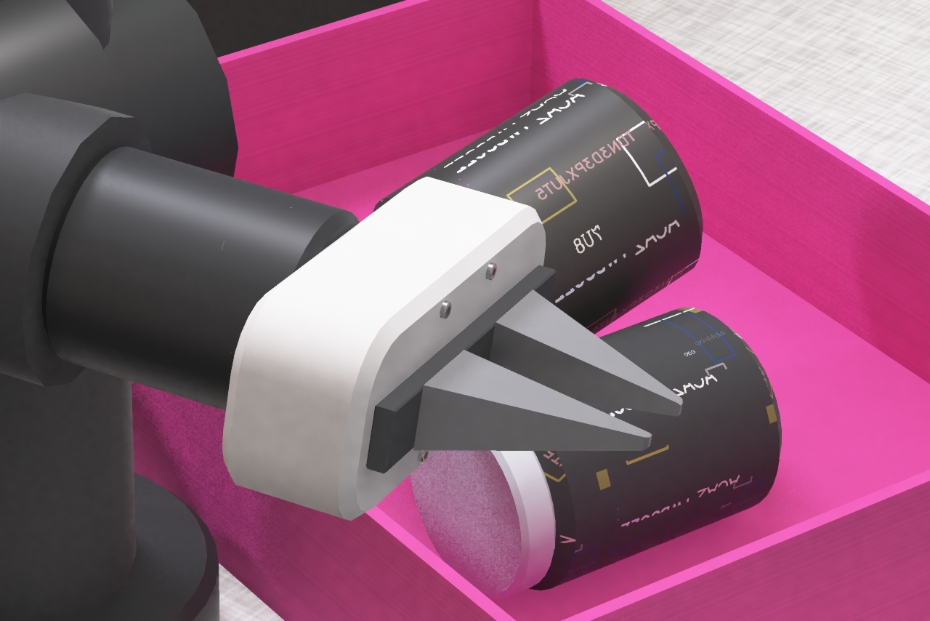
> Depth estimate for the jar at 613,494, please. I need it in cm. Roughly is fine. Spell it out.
One hundred forty-one centimetres
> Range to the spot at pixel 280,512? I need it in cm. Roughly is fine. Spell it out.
One hundred forty-one centimetres
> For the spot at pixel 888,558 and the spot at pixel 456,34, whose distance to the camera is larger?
The spot at pixel 456,34
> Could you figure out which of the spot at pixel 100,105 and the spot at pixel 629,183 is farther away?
The spot at pixel 629,183
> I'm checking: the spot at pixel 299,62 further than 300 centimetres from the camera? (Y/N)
N
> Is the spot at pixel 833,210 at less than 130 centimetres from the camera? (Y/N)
N
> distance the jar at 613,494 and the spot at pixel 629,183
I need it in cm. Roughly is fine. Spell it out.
Twelve centimetres
